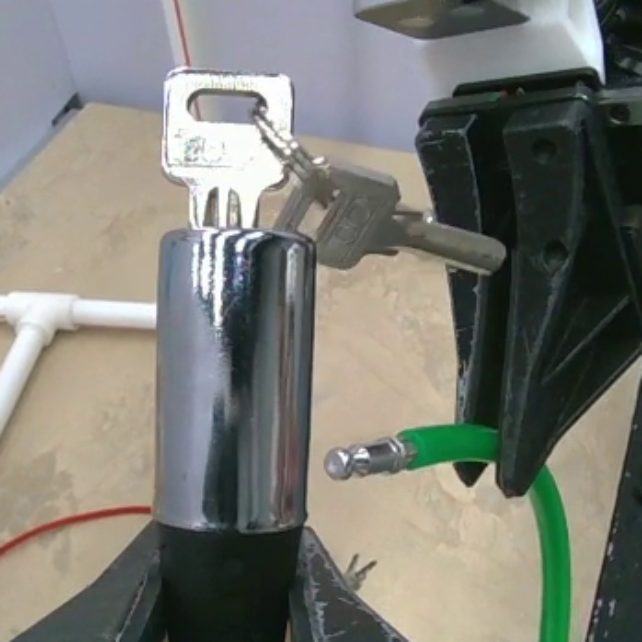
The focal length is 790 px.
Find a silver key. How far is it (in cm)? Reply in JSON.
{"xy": [217, 160], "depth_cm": 10.0}
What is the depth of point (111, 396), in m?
0.693
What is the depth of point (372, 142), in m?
0.906
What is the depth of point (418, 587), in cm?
55.9
